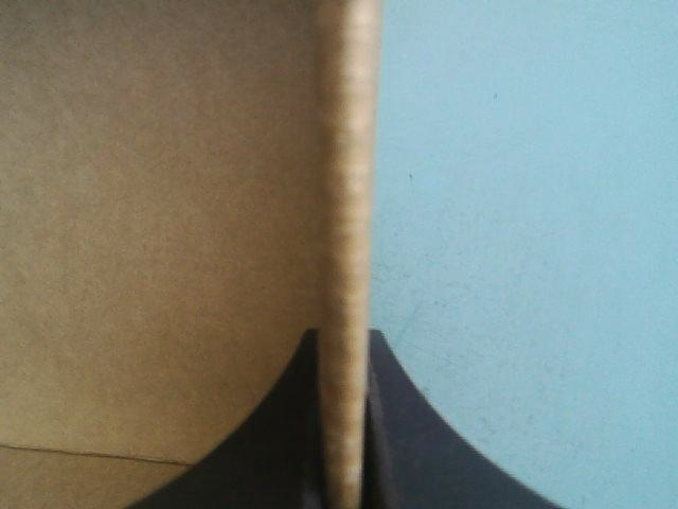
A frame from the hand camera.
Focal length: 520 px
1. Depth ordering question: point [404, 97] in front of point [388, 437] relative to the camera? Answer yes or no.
no
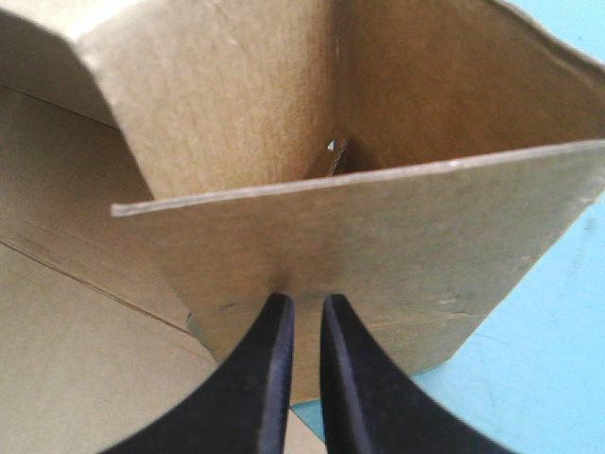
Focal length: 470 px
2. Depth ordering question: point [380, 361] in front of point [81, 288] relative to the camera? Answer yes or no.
yes
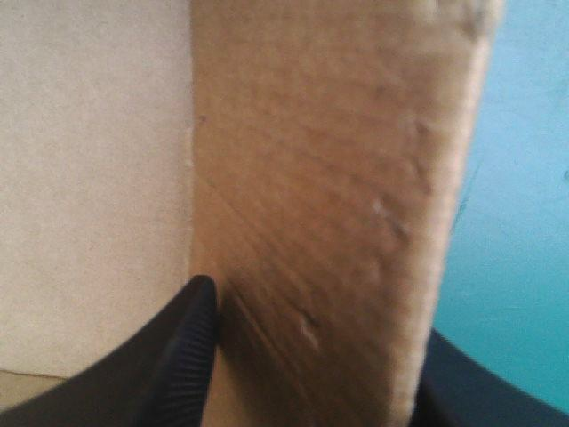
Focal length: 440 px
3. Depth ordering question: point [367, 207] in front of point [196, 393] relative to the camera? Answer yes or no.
yes
